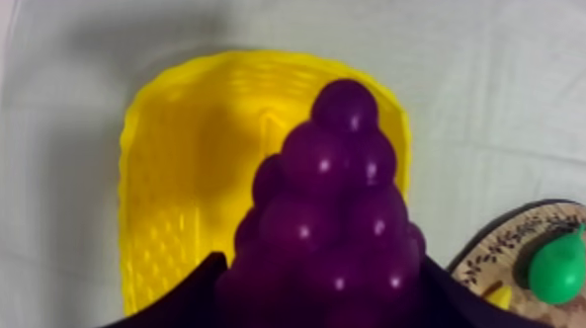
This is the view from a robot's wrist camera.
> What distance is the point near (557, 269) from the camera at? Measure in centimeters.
30.5 centimetres
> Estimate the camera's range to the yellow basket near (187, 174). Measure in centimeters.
34.1 centimetres
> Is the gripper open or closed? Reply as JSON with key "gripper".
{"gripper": "closed"}
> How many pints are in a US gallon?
There are 8 US pints in a US gallon.
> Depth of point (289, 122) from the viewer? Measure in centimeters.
35.0 centimetres
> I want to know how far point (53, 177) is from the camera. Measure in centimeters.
35.2 centimetres
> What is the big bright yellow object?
A plastic basket
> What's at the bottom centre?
A bunch of purple toy grapes
